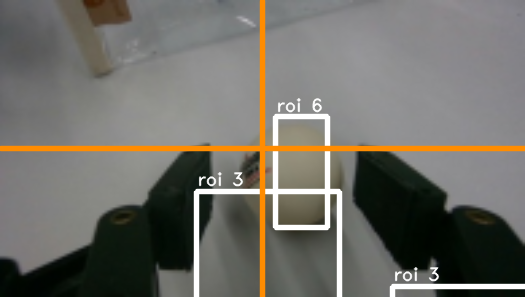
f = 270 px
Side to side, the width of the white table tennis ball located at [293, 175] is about 3.7 centimeters.
